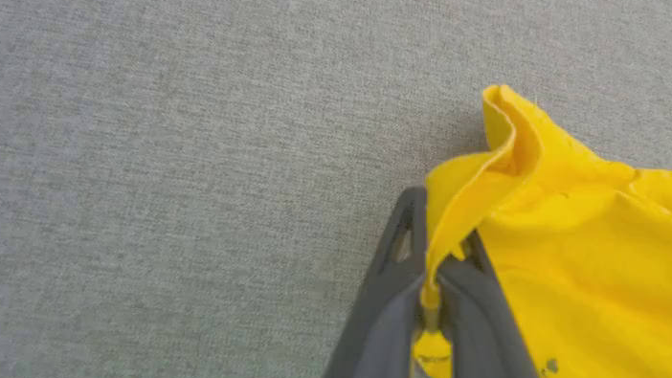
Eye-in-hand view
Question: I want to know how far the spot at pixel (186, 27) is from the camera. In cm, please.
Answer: 17.8 cm

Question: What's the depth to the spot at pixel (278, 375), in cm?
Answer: 14.5 cm

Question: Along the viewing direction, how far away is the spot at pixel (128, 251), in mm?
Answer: 150 mm

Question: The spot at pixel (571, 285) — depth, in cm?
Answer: 14.8 cm

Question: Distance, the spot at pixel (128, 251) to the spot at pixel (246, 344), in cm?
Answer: 4.5 cm

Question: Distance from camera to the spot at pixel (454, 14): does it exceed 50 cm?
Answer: no

